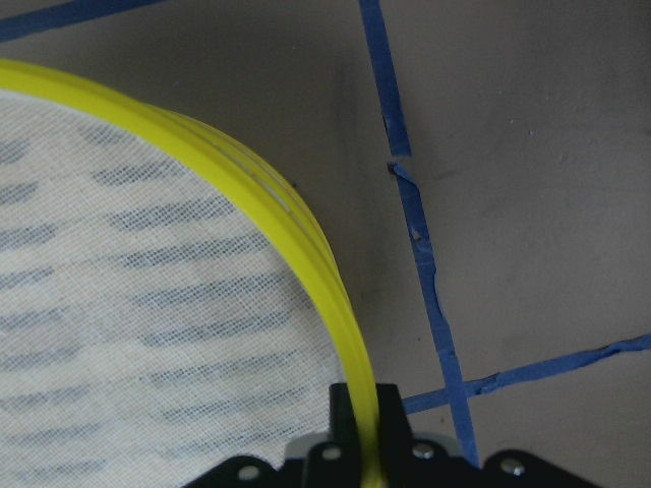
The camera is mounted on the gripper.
The camera sees the point at <402, 27> at a depth of 23 cm.
From the lens, the point at <318, 399> is about 16 cm away.
Comparing how far the point at <13, 232> and the point at <374, 339> are from the camera, the farther is the point at <374, 339>.
